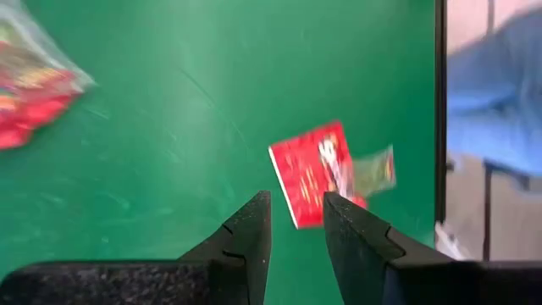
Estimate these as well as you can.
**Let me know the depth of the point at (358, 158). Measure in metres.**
0.253 metres

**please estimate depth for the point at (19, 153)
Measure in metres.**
0.152 metres

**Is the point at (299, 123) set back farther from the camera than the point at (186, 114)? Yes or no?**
yes

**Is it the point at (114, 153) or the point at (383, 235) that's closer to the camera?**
the point at (383, 235)

